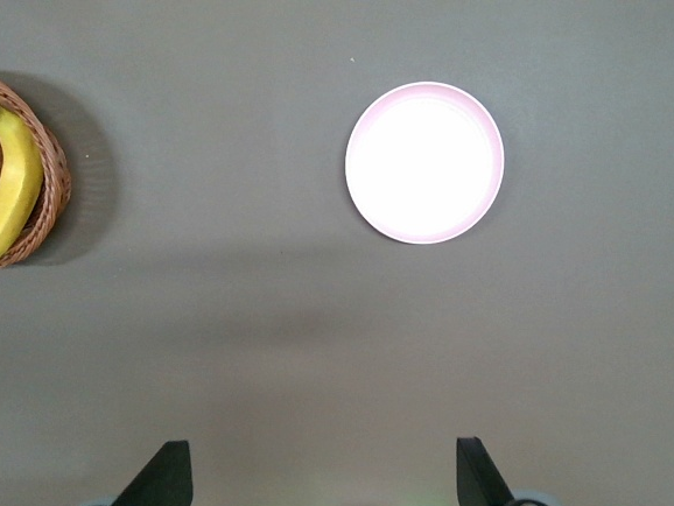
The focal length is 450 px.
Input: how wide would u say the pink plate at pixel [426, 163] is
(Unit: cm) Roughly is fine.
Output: 20
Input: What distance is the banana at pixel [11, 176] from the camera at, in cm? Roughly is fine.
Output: 55
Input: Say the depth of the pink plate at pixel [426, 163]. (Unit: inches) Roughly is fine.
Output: 23
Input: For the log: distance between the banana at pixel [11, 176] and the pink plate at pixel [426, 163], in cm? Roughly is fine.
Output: 52
